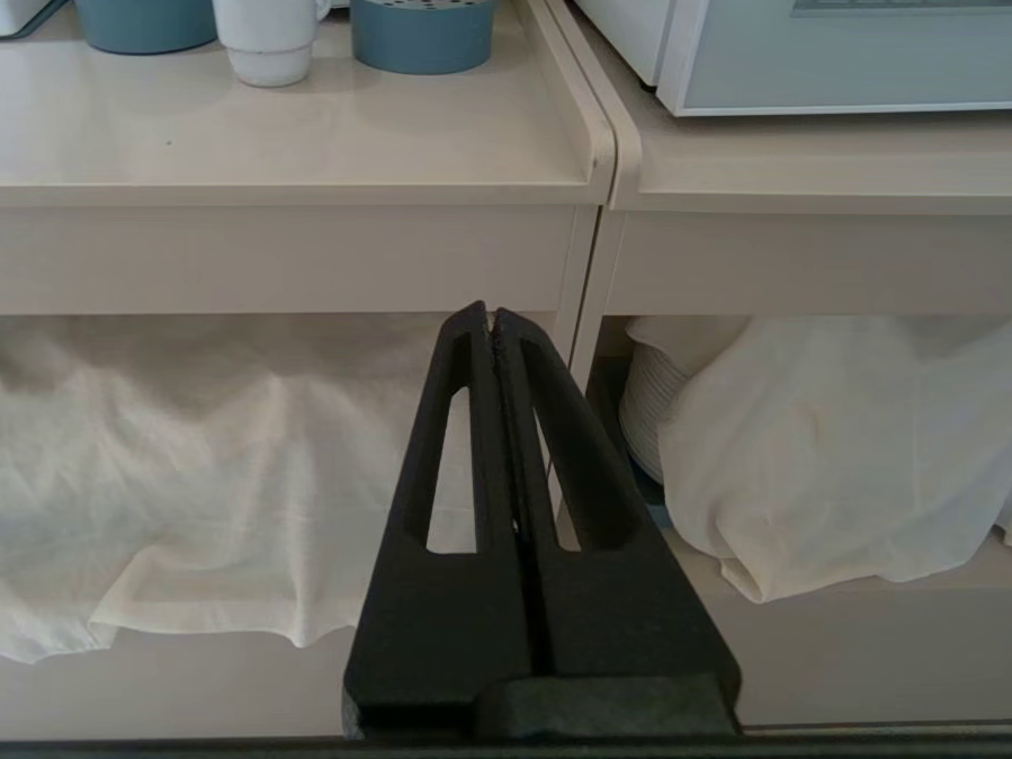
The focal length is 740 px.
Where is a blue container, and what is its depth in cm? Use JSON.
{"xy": [423, 8], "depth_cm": 54.6}
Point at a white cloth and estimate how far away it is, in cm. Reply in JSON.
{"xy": [114, 470], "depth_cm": 74.1}
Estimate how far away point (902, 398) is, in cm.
72.3
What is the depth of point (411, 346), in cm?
75.6
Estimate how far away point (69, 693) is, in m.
0.888
